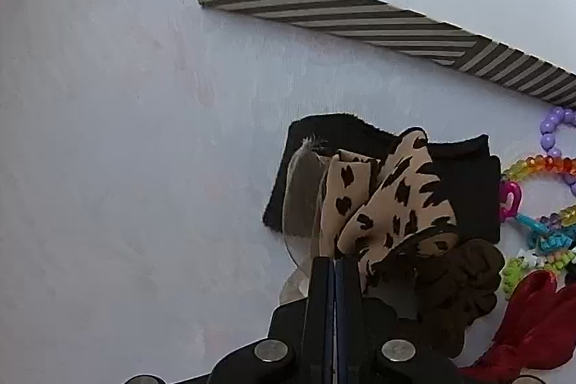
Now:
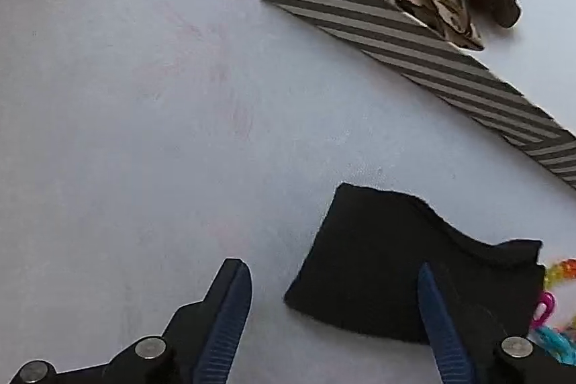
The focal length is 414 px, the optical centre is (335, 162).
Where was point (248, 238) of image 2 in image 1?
[228, 184]
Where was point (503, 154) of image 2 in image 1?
[438, 75]
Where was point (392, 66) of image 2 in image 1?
[318, 28]
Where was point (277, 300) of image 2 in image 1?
[259, 225]
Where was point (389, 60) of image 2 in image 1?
[313, 23]
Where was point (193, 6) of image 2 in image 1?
[150, 24]
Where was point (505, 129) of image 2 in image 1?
[432, 53]
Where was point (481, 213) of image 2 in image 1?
[429, 127]
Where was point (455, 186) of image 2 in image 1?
[398, 109]
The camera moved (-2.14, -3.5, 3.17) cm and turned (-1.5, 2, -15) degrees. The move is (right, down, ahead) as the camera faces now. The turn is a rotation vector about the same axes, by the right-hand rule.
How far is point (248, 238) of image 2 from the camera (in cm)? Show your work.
Match in image 1: (228, 184)
Lens distortion: small
Without the rotation = (228, 184) rotated by (1.5, -2, 15) degrees = (212, 143)
Parallax in y = 143 − 238 = -95 px
Pixels from centre = 143 − 162 = -19 px
Depth = (focal length × move down − pixels from centre × move ahead) ÷ parallax = (414 × (-3.5) − (-19) × 3.17) ÷ (-95) = (-1449 − (-60.23)) ÷ (-95) = -1388.77 ÷ (-95) = 14.6 cm
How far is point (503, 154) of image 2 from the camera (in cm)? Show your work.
Match in image 1: (438, 75)
Lens distortion: too large to triangulate
Depth by eye ≈ 19.4 cm
